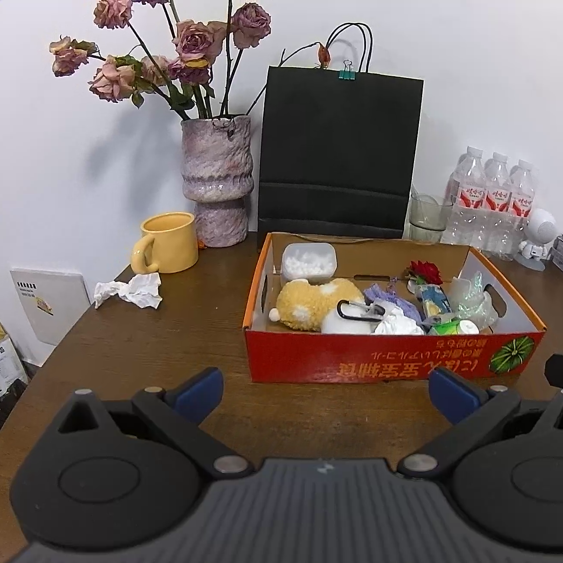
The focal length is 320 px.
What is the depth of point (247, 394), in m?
0.306
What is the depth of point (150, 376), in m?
0.309
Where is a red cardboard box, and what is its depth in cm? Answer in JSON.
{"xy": [372, 362], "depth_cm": 30.6}
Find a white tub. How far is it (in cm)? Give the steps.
Pixel: (309, 261)
Opposite edges: (281, 262), (336, 261)
Span in the image = sqrt((336 - 281)^2 + (262 - 261)^2) = 55 px
Actual span: about 6.9 cm
Distance = focal length * actual span / span in the image = 320 * 6.9 / 55 = 40.1 cm
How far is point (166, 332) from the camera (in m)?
0.371
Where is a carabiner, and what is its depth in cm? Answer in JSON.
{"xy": [359, 311], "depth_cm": 35.2}
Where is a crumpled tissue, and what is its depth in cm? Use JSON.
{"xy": [129, 291], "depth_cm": 41.3}
